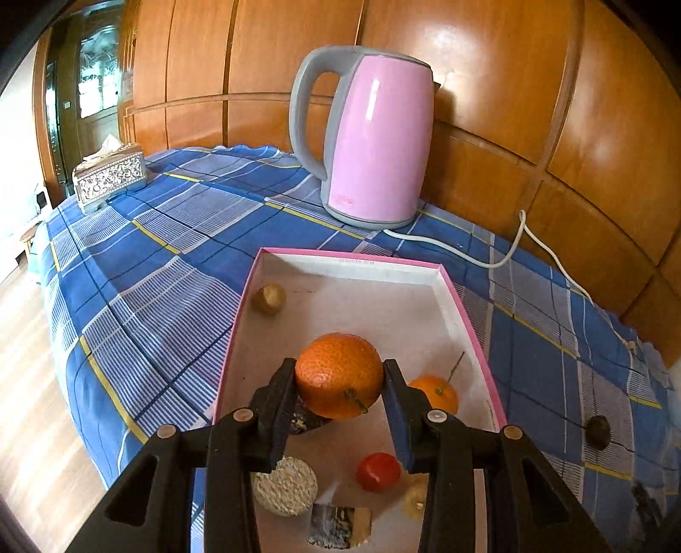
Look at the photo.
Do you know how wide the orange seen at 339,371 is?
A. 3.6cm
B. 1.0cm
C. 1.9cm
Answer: A.
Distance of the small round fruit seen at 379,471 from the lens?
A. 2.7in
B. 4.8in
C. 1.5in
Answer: B.
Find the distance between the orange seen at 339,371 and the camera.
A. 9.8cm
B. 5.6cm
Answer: A.
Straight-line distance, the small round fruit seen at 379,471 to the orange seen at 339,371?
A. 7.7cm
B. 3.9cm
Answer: A.
